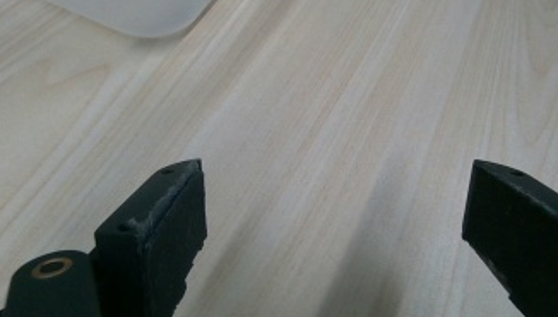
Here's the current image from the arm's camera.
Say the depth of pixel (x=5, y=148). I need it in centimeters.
13.4 centimeters

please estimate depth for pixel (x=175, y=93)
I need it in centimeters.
15.0 centimeters

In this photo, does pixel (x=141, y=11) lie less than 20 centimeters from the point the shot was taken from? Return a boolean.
True

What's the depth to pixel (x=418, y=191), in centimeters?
13.6 centimeters

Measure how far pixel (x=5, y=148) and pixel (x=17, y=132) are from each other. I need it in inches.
0.3 inches

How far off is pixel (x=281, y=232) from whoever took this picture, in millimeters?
126 millimeters

